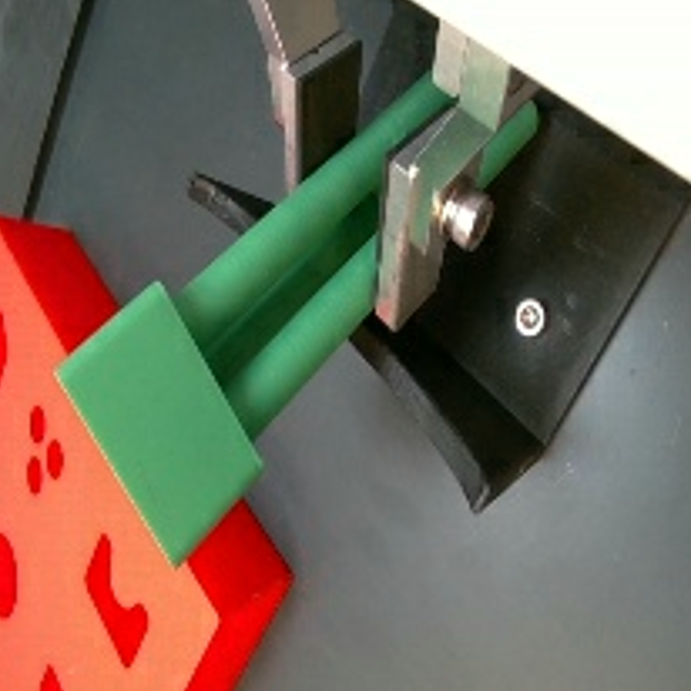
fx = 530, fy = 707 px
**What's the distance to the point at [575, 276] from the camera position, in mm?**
177 mm

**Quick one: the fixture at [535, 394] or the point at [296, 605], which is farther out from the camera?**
The point at [296, 605]

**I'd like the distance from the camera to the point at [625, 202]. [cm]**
17.0 cm

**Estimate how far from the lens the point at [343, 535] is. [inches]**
9.0 in

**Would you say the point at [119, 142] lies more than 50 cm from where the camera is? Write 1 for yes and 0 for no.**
0

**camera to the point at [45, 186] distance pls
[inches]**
13.8 in

